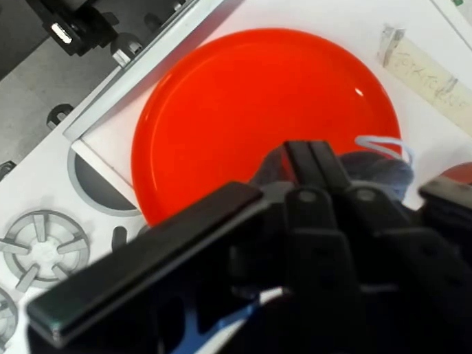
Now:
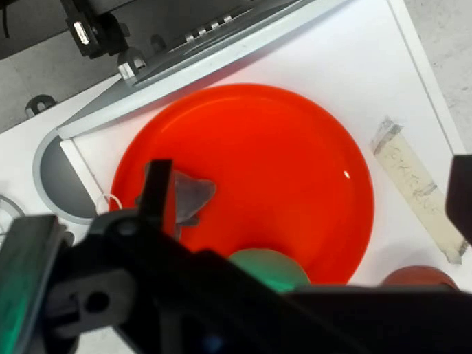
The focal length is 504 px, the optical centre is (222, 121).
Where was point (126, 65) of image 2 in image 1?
[119, 52]
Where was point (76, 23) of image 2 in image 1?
[53, 25]
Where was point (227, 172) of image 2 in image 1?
[240, 128]
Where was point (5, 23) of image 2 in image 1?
out of view
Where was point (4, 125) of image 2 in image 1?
[34, 144]
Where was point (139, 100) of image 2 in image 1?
[129, 82]
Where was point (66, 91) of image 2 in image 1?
[82, 94]
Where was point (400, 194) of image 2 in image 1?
[422, 99]
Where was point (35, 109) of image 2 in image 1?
[55, 120]
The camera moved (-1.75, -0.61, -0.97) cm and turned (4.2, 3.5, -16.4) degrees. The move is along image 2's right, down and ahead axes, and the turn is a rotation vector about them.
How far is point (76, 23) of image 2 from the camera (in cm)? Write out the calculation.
Match in image 1: (53, 25)
Lens distortion: small
Without the rotation = (53, 25) rotated by (-4.2, -3.5, 16.4) degrees = (50, 13)
Disparity in x = 50 − 76 = -26 px
Pixels from centre = 50 − 222 = -172 px
Depth = (focal length × move right − pixels from centre × move ahead) ÷ disparity = (504 × (-1.75) − (-172) × (-0.97)) ÷ (-26) = (-882 − 166.84) ÷ (-26) = -1048.84 ÷ (-26) = 40.3 cm
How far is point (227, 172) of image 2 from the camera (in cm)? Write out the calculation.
Match in image 1: (240, 128)
Lens distortion: small
Without the rotation = (240, 128) rotated by (-4.2, -3.5, 16.4) degrees = (202, 165)
Disparity in x = 202 − 227 = -25 px
Pixels from centre = 202 − 222 = -20 px
Depth = (focal length × move right − pixels from centre × move ahead) ÷ disparity = (504 × (-1.75) − (-20) × (-0.97)) ÷ (-25) = (-882 − 19.4) ÷ (-25) = -901.4 ÷ (-25) = 36.1 cm
